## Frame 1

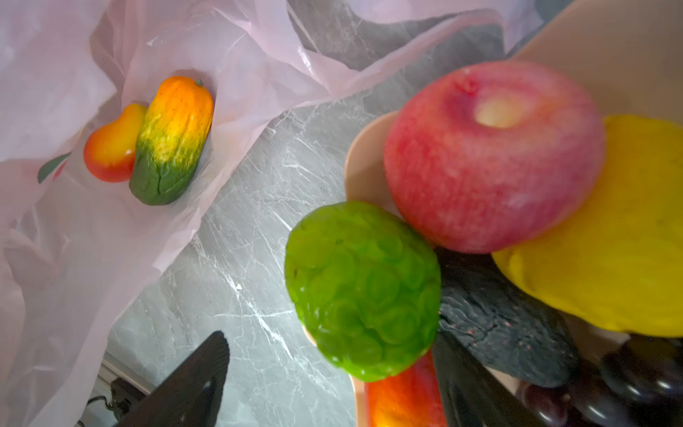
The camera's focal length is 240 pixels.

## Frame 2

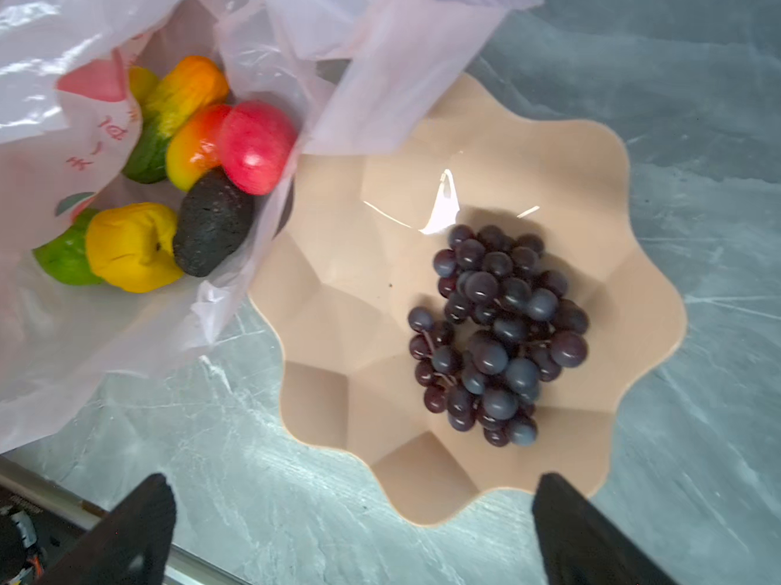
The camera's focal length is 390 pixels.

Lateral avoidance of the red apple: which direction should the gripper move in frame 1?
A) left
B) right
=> A
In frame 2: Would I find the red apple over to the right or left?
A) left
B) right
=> A
